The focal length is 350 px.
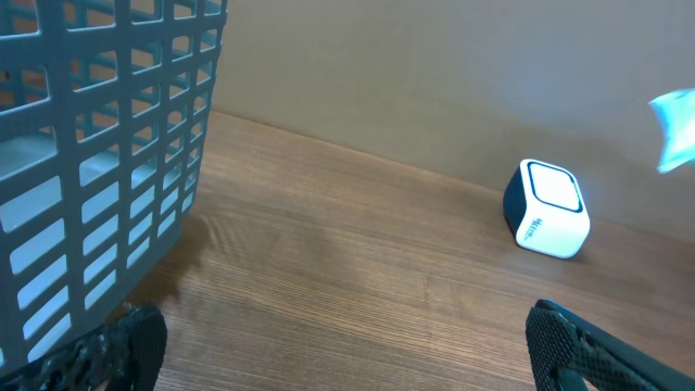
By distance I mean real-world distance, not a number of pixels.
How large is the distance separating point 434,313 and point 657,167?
51.4cm

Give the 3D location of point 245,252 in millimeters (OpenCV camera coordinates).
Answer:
(-102, 55, 346)

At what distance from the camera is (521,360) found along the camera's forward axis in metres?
0.315

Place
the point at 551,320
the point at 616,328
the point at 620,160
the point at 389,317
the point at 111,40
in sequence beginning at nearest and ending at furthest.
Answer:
1. the point at 551,320
2. the point at 111,40
3. the point at 389,317
4. the point at 616,328
5. the point at 620,160

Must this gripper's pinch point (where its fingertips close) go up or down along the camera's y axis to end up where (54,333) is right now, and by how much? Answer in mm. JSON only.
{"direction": "down", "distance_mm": 39}

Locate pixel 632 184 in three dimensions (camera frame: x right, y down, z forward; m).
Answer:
(0.483, -0.021, 0.595)

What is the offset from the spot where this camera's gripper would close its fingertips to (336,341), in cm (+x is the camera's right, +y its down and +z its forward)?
(-1.0, 8.4, 19.1)

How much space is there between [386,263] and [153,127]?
0.257m

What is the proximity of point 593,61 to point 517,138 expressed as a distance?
147 millimetres

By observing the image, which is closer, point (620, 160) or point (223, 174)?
point (223, 174)

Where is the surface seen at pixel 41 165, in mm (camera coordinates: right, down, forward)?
(-117, -12, 133)

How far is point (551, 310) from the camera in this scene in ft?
0.284

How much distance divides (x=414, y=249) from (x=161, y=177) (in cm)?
28.4

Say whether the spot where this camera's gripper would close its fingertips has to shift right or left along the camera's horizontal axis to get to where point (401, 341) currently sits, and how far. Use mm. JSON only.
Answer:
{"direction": "right", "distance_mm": 45}

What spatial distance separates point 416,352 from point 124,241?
23.5cm

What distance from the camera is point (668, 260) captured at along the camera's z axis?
1.827 feet

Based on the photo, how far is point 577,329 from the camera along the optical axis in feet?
0.256

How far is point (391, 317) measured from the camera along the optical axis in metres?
0.321

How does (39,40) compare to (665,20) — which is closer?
(39,40)

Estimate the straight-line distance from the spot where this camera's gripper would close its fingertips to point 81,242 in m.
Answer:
0.158

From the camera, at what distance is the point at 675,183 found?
0.585m

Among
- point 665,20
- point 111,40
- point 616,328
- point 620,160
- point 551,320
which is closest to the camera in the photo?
point 551,320

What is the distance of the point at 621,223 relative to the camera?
633 millimetres

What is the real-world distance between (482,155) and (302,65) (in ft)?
1.106

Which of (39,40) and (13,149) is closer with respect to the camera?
(39,40)

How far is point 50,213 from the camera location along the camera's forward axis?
14.6 cm

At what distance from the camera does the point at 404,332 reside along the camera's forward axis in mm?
310
